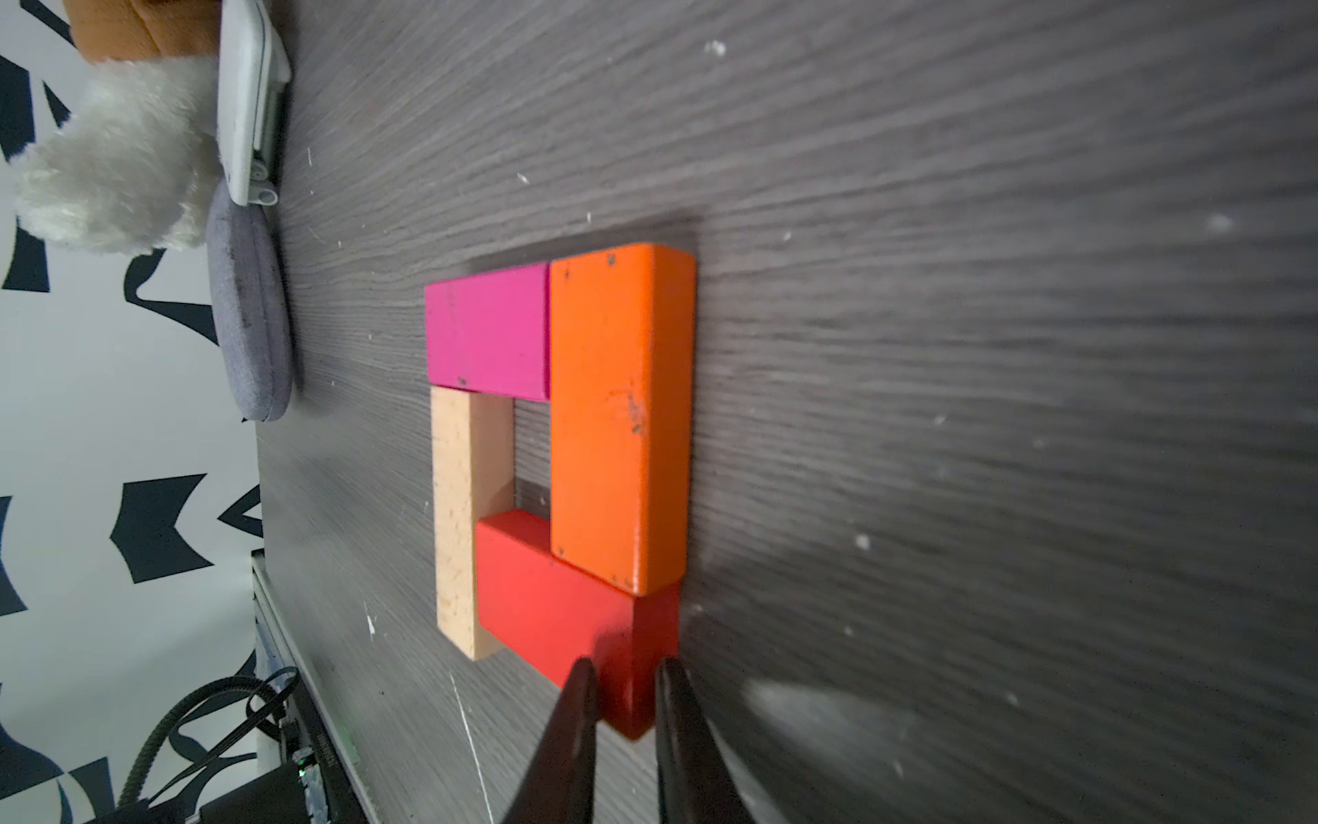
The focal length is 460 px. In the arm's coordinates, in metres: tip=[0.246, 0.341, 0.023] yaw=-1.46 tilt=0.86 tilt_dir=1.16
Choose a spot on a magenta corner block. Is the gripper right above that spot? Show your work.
Magenta corner block: pixel (487, 313)
Spot straight below the gripper: (638, 678)
Gap right in the picture ≈ -0.043 m
Gap up in the picture ≈ 0.072 m
Picture right, in the arm's axes = (cos(yaw), sin(yaw)) = (cos(-1.46), sin(-1.46)) = (0.111, -0.994)
Picture up, in the arm's axes = (-sin(yaw), cos(yaw)) = (0.994, 0.111)
Move = gap right × picture right + gap up × picture up = -0.043 × (0.111, -0.994) + 0.072 × (0.994, 0.111) = (0.067, 0.051) m
Goal = tip + move = (0.246, 0.341) + (0.067, 0.051) = (0.313, 0.392) m
Distance to move = √(0.067² + 0.051²) = 0.084 m
Lined up (within 0.02 m)? 0.084 ≥ 0.02, so no
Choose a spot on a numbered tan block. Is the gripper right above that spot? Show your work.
Numbered tan block: pixel (469, 419)
Spot straight below the gripper: (638, 678)
Gap right in the picture ≈ -0.057 m
Gap up in the picture ≈ 0.047 m
Picture right, in the arm's axes = (cos(yaw), sin(yaw)) = (cos(-1.46), sin(-1.46)) = (0.111, -0.994)
Picture up, in the arm's axes = (-sin(yaw), cos(yaw)) = (0.994, 0.111)
Move = gap right × picture right + gap up × picture up = -0.057 × (0.111, -0.994) + 0.047 × (0.994, 0.111) = (0.040, 0.062) m
Goal = tip + move = (0.246, 0.341) + (0.040, 0.062) = (0.286, 0.403) m
Distance to move = √(0.040² + 0.062²) = 0.074 m
Lined up (within 0.02 m)? 0.074 ≥ 0.02, so no
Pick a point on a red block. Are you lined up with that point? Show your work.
Red block: pixel (551, 610)
Spot straight below the gripper: (638, 678)
Gap right in the picture ≈ -0.021 m
Gap up in the picture ≈ 0.007 m
Picture right, in the arm's axes = (cos(yaw), sin(yaw)) = (cos(-1.46), sin(-1.46)) = (0.111, -0.994)
Picture up, in the arm's axes = (-sin(yaw), cos(yaw)) = (0.994, 0.111)
Move = gap right × picture right + gap up × picture up = -0.021 × (0.111, -0.994) + 0.007 × (0.994, 0.111) = (0.005, 0.022) m
Goal = tip + move = (0.246, 0.341) + (0.005, 0.022) = (0.251, 0.363) m
Distance to move = √(0.005² + 0.022²) = 0.023 m
Lined up (within 0.02 m)? 0.023 ≥ 0.02, so no
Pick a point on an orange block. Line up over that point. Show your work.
Orange block: pixel (620, 293)
Spot straight below the gripper: (638, 678)
Gap right in the picture ≈ 0.002 m
Gap up in the picture ≈ 0.071 m
Picture right, in the arm's axes = (cos(yaw), sin(yaw)) = (cos(-1.46), sin(-1.46)) = (0.111, -0.994)
Picture up, in the arm's axes = (-sin(yaw), cos(yaw)) = (0.994, 0.111)
Move = gap right × picture right + gap up × picture up = 0.002 × (0.111, -0.994) + 0.071 × (0.994, 0.111) = (0.071, 0.006) m
Goal = tip + move = (0.246, 0.341) + (0.071, 0.006) = (0.317, 0.347) m
Distance to move = √(0.071² + 0.006²) = 0.071 m
Lined up to begin with (within 0.02 m)? 0.071 ≥ 0.02, so no
